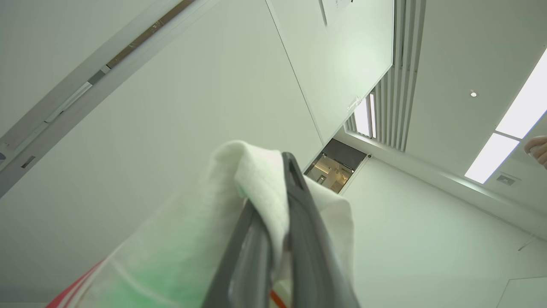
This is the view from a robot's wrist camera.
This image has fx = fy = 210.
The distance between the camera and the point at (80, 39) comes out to 43 cm.
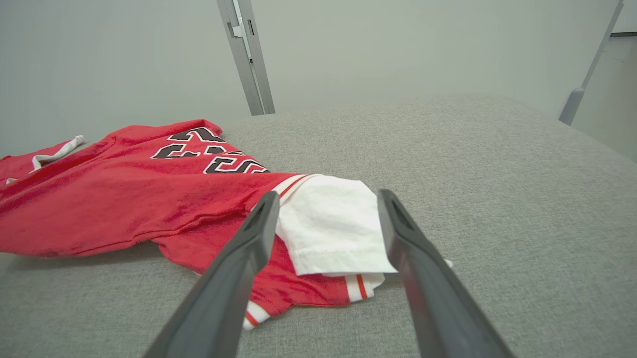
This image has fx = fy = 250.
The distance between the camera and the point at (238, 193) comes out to 21 cm.
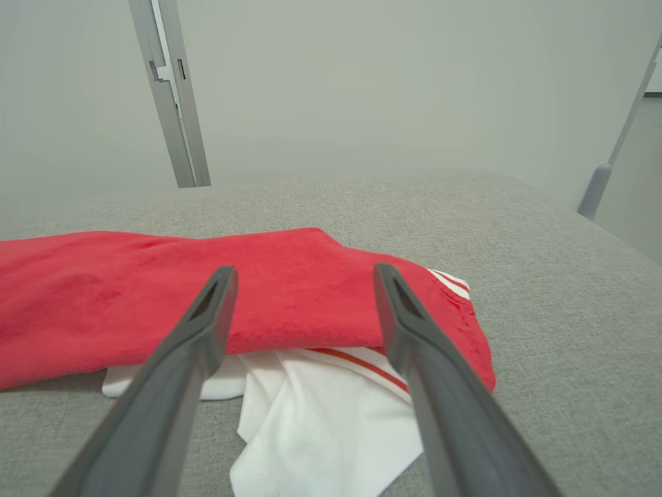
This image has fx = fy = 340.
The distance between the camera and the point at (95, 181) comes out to 70 cm.
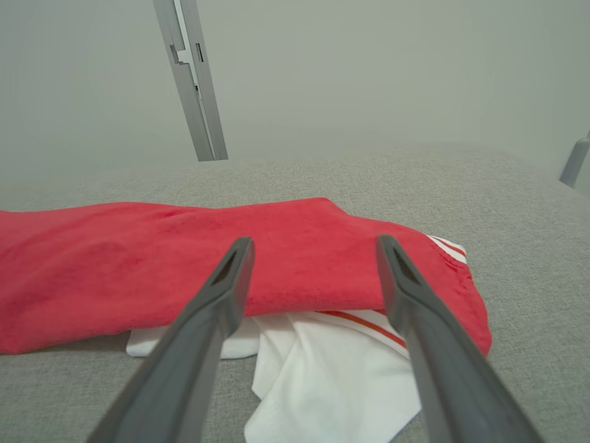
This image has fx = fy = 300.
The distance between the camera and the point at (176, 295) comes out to 19 cm.
